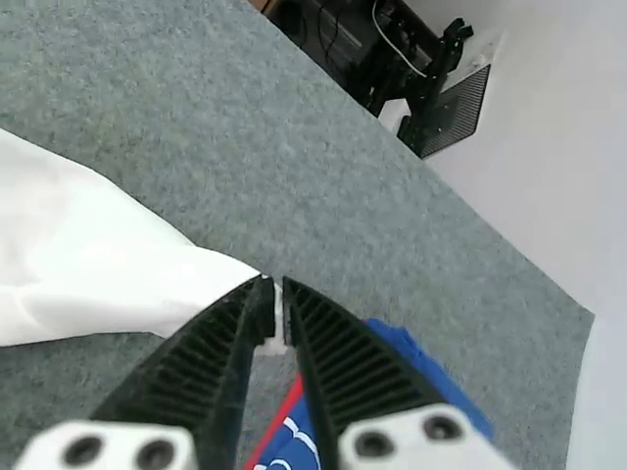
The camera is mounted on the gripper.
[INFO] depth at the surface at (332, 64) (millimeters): 1493
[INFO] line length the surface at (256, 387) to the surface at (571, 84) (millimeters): 1048
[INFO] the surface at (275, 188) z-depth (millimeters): 416
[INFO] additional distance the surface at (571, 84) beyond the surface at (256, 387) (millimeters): 677
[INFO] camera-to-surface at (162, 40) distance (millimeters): 393
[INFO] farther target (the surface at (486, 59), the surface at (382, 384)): surface at (486, 59)
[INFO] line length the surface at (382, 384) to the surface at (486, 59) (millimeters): 1623
